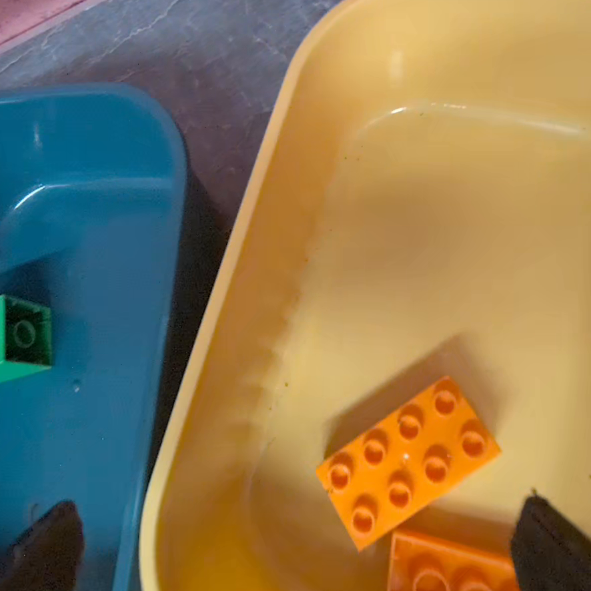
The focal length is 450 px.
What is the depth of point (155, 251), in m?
0.241
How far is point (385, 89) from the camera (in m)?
0.211
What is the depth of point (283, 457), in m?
0.200
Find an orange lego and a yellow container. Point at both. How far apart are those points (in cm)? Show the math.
Orange lego: pixel (431, 444), depth: about 16.9 cm
Yellow container: pixel (529, 213), depth: about 19.9 cm
Difference across the image: about 10.0 cm
Depth difference = 19.9 - 16.9 = 3.0 cm
Straight-line distance = sqrt(difference across the image^2 + depth difference^2) = sqrt(10.0^2 + 3.0^2) = 10.4 cm
